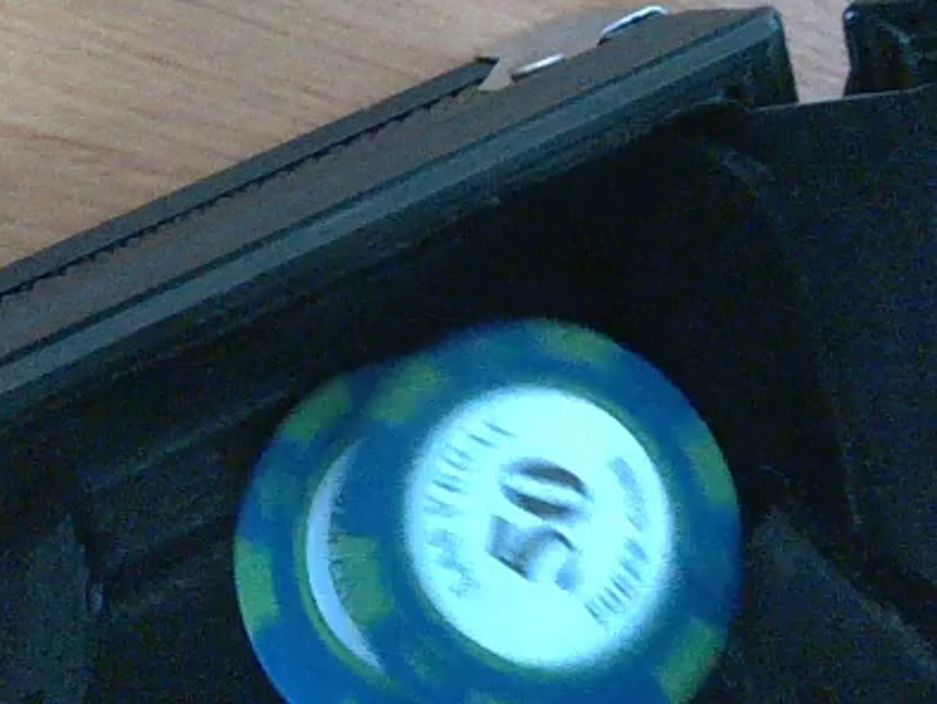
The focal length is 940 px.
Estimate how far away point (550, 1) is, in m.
0.108
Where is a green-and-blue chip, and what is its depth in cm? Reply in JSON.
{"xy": [538, 510], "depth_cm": 7.8}
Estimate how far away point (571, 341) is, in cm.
8.4
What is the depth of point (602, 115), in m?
0.078
